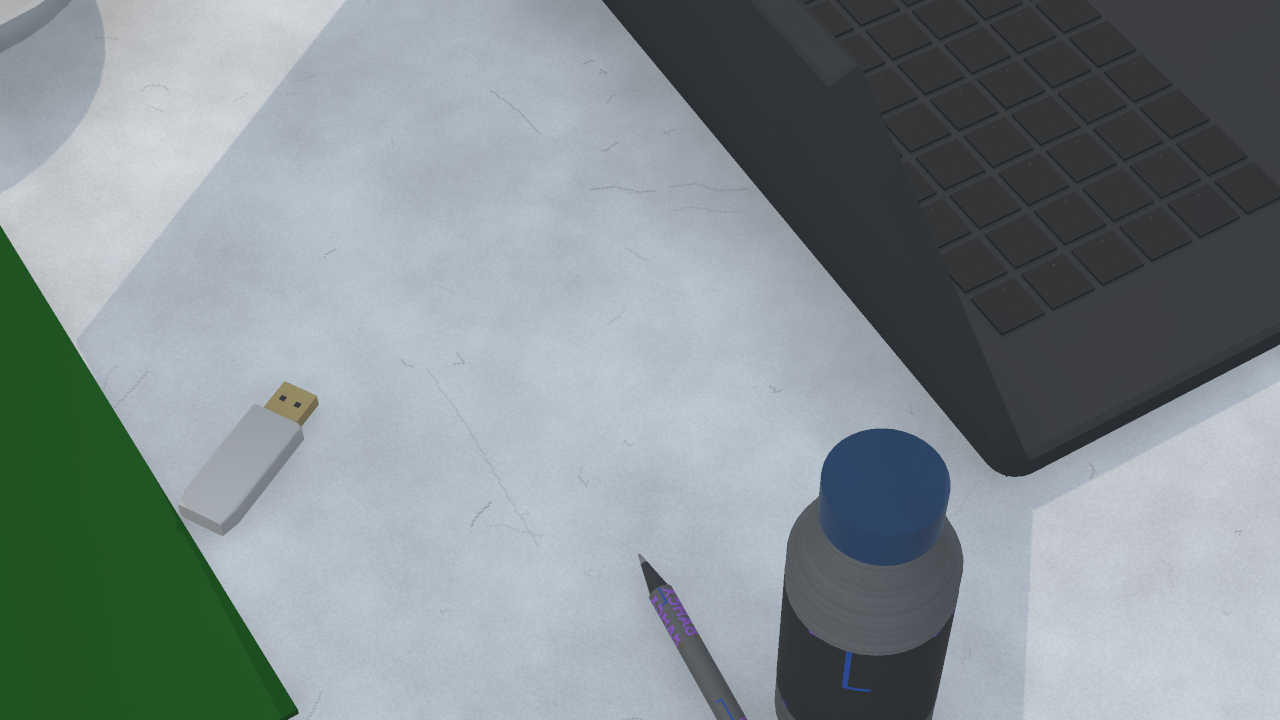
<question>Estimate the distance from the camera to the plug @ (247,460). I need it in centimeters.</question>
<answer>60.9 cm</answer>
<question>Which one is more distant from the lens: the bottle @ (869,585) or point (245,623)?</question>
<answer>Point (245,623)</answer>
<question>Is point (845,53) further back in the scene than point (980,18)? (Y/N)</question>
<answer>N</answer>
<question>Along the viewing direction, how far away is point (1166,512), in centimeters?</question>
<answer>60.4 cm</answer>
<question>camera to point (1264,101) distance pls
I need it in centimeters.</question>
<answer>68.7 cm</answer>
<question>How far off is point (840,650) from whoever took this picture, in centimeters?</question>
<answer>50.6 cm</answer>
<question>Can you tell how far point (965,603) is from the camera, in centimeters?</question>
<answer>58.6 cm</answer>
